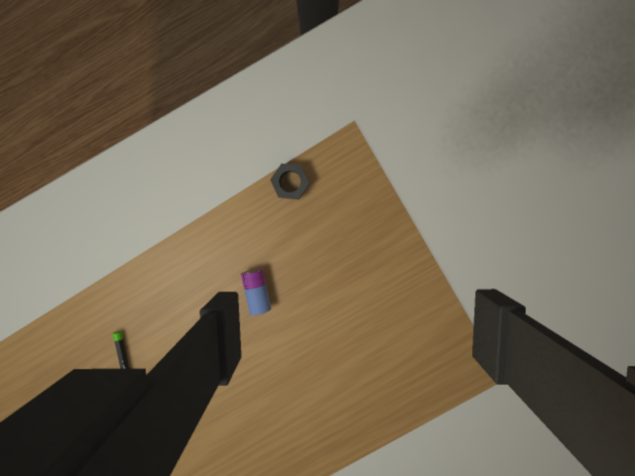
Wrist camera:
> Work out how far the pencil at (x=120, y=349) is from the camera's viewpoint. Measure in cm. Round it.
42 centimetres
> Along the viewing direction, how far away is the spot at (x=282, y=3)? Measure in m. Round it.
1.19 metres
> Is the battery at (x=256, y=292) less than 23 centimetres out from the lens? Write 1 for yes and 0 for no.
0
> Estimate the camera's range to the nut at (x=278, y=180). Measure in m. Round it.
0.38 metres
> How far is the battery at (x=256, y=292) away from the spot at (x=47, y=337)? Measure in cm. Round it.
28 centimetres
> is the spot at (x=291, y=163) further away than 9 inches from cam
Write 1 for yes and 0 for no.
1
